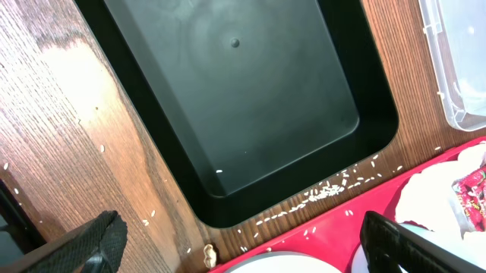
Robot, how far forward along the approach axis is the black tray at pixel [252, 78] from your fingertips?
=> About 15.2 cm.
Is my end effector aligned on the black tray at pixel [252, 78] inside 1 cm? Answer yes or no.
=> No.
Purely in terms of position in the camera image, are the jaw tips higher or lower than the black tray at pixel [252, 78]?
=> Lower.
